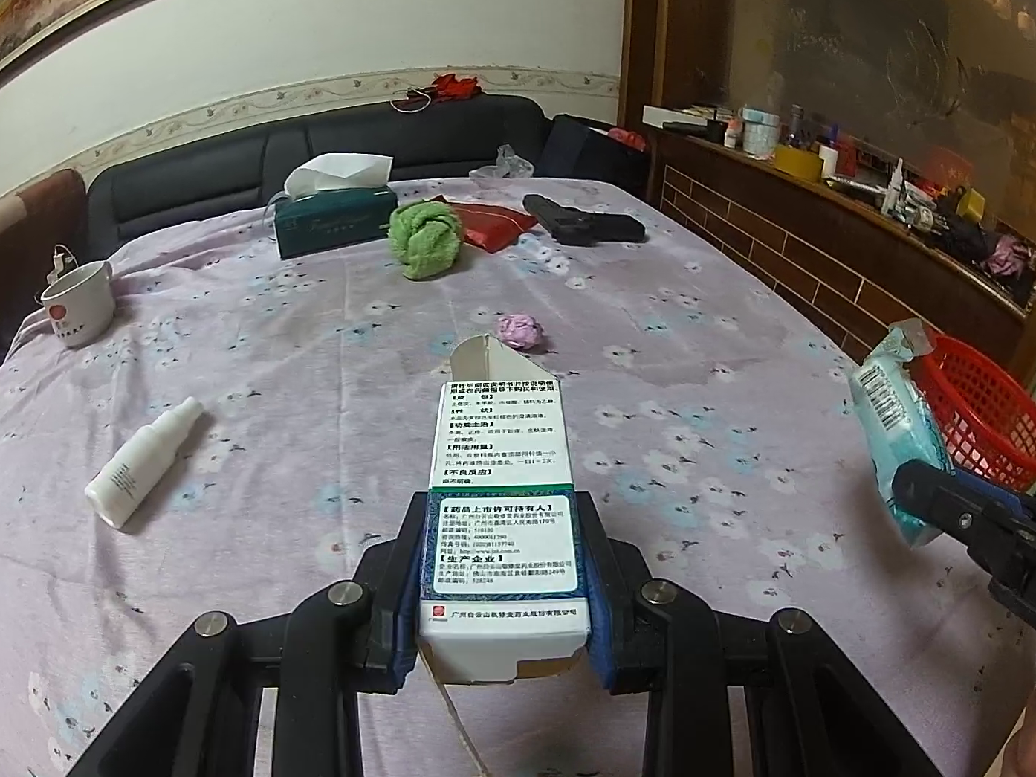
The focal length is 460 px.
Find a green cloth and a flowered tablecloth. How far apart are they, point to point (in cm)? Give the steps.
Green cloth: pixel (427, 236), depth ~ 39.4 cm
Flowered tablecloth: pixel (282, 376), depth ~ 28.9 cm
Gap across the image ~ 15.3 cm
Depth gap = 39.4 - 28.9 = 10.5 cm
Straight-line distance = sqrt(gap across the image**2 + depth gap**2) = sqrt(15.3**2 + 10.5**2) = 18.6 cm
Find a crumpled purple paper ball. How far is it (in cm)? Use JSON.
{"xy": [519, 331], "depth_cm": 30.7}
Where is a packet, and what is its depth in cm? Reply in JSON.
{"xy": [895, 424], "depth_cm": 12.2}
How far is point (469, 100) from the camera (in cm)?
137.4
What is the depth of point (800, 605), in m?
0.16
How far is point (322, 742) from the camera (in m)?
0.04
